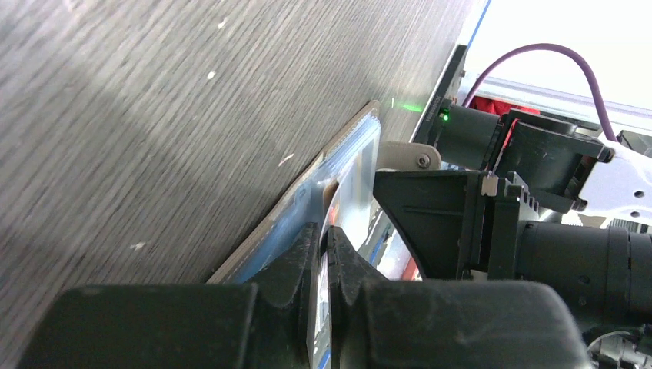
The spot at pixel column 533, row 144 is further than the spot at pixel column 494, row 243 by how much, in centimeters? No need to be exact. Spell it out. fourteen centimetres
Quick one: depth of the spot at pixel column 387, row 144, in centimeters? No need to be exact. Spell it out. twenty-three centimetres
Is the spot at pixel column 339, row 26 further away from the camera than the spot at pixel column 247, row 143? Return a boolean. true
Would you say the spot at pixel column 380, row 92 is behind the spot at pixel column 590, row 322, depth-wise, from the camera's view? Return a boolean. true
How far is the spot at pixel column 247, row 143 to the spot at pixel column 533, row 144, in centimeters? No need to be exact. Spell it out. twenty-eight centimetres
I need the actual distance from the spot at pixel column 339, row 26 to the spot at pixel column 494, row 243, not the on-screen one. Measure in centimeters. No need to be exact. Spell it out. twelve centimetres
